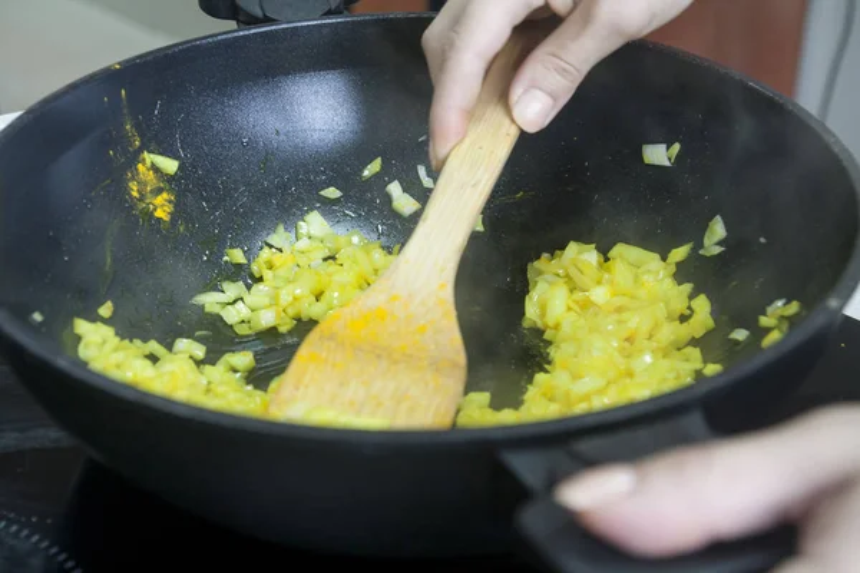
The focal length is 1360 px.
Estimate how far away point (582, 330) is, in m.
0.47
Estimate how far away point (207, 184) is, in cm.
50.0
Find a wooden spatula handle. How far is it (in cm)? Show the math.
Position in the image: (467, 176)
Endpoints: (424, 282), (525, 36)
Apparent size = sqrt((525 - 424)^2 + (282 - 36)^2) = 266 px
True size ≈ 9.0 cm
Depth = focal length * true size / apparent size = 1360 * 9.0 / 266 = 46.0 cm
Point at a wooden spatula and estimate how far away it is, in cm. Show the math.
Position in the image: (410, 297)
Endpoints: (350, 414), (525, 42)
Apparent size = sqrt((525 - 350)^2 + (414 - 42)^2) = 411 px
True size ≈ 13.3 cm
Depth = focal length * true size / apparent size = 1360 * 13.3 / 411 = 44.0 cm
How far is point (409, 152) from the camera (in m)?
0.52
